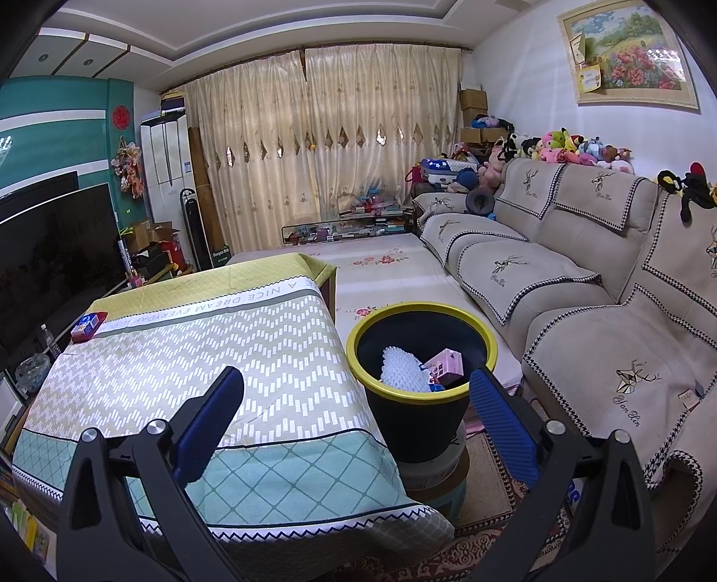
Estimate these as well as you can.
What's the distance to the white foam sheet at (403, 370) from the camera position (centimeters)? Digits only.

41.5

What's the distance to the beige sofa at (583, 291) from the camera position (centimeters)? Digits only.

84.3

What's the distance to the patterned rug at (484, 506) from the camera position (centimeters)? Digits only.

60.8

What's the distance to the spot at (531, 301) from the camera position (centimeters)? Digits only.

86.7

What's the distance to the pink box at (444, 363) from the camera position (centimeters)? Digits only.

46.2

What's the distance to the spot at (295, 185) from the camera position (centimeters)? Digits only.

281.6

